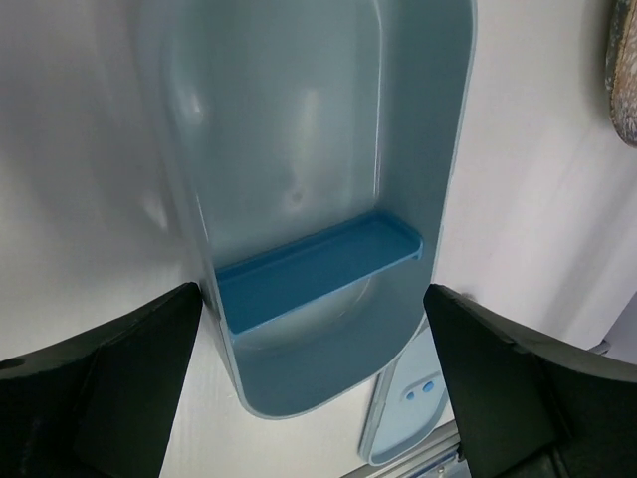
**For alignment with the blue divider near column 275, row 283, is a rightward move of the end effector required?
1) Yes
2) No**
2

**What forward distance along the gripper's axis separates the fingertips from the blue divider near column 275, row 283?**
12mm

